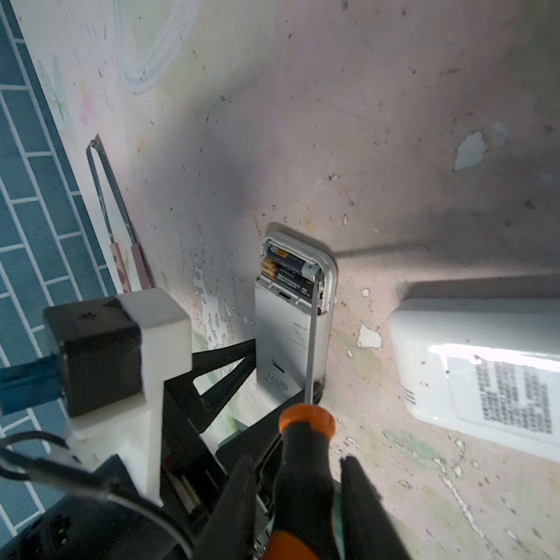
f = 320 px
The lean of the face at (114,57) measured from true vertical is 90 deg.
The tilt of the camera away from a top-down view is 52 deg.
